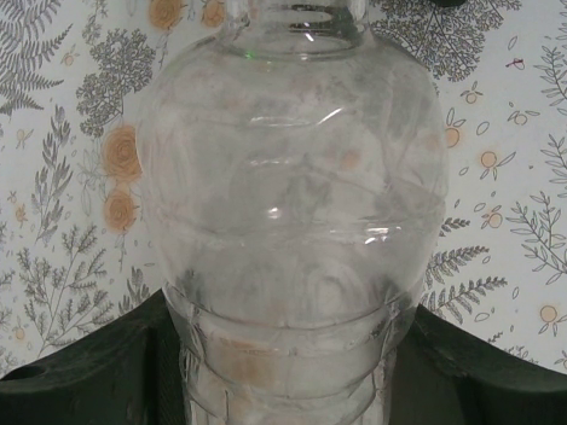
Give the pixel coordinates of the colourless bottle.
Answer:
(293, 201)

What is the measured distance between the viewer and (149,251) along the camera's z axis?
0.336 metres

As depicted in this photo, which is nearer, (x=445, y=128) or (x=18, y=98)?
(x=445, y=128)

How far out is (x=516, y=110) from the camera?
25.8 cm

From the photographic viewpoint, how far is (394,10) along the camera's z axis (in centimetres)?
28.2

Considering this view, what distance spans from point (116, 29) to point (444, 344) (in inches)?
13.51

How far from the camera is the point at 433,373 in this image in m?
0.077

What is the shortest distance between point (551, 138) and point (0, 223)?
15.86 inches

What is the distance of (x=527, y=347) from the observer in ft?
0.831

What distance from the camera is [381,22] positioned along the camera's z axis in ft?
0.935

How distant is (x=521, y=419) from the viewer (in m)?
0.048

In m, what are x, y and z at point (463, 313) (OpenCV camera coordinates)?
(0.102, 0.057, 0.265)

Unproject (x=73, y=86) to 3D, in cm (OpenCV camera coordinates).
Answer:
(-16.1, -9.7, 36.3)

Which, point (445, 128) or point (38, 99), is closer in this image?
point (445, 128)

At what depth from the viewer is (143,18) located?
343mm

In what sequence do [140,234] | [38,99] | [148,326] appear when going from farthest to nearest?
[38,99] > [140,234] > [148,326]

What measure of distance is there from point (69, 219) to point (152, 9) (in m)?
0.168

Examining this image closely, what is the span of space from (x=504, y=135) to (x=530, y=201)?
0.038 meters
